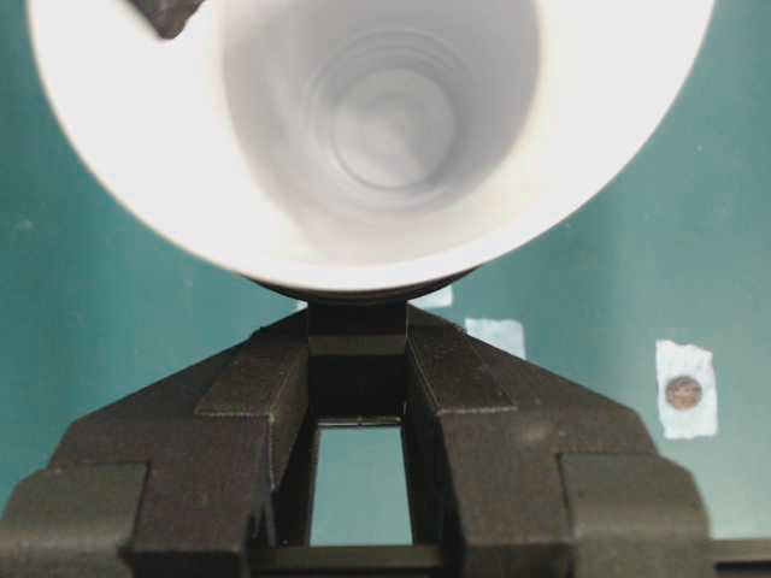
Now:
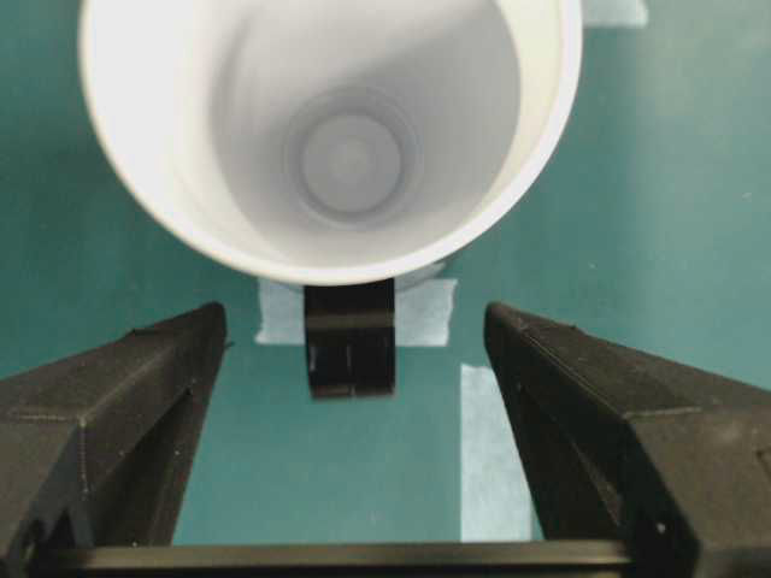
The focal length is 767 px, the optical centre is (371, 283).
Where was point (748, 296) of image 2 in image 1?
[721, 233]
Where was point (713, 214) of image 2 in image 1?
[688, 164]
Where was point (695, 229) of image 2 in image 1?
[672, 179]
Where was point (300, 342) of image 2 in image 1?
hidden
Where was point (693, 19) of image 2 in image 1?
out of view
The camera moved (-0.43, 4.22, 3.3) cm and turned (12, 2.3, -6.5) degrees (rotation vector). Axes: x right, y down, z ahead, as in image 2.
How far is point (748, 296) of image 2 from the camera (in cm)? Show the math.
Match in image 1: (721, 233)
Lens distortion: small
Corrected for the turn = (721, 233) rotated by (-12, -2.3, 6.5) degrees = (683, 432)
Parallax in y = 432 - 296 = 136 px
Pixels from centre = 432 - 283 = 149 px
Depth = (focal length * move down - pixels from centre * move ahead) / parallax = (767 * 4.22 - 149 * 3.3) / 136 = (3236.74 - 491.7) / 136 = 2745.04 / 136 = 20.2 cm
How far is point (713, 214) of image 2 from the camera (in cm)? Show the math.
Match in image 1: (688, 164)
Lens distortion: small
Corrected for the turn = (688, 164) rotated by (-12, -2.3, 6.5) degrees = (653, 360)
Parallax in y = 360 - 214 = 146 px
Pixels from centre = 360 - 283 = 77 px
Depth = (focal length * move down - pixels from centre * move ahead) / parallax = (767 * 4.22 - 77 * 3.3) / 146 = (3236.74 - 254.1) / 146 = 2982.64 / 146 = 20.4 cm
